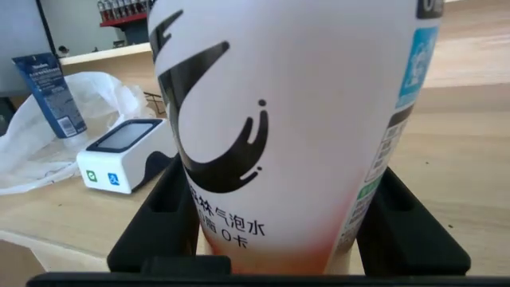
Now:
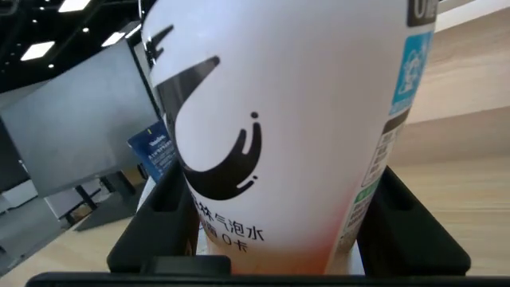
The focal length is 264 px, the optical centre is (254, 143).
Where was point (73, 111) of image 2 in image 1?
out of view
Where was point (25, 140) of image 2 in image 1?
out of view
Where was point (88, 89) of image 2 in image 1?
out of view
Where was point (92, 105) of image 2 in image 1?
out of view
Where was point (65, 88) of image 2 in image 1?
out of view
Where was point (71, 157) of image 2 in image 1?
out of view
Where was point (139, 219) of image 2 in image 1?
on the gripper
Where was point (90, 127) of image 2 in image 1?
out of view
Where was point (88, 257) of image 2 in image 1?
out of view
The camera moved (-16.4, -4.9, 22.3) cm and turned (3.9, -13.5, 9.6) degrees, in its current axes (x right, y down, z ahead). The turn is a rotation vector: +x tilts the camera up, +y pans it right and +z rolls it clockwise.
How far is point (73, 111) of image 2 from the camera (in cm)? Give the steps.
Same point in image 1: out of view, so can't triangulate
Depth ≈ 67.2 cm
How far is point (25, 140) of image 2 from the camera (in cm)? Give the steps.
Same point in image 1: out of view, so can't triangulate
Depth ≈ 74.1 cm
